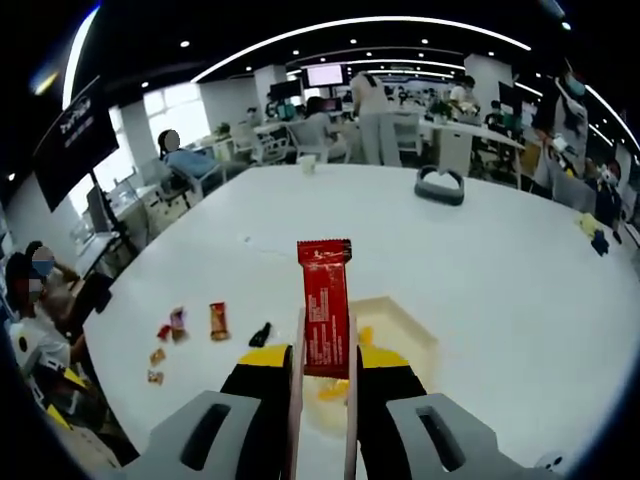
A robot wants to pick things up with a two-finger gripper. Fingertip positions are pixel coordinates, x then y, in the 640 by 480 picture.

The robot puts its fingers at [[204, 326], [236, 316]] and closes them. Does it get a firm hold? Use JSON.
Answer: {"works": true}

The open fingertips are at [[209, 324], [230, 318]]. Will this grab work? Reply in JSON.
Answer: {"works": true}

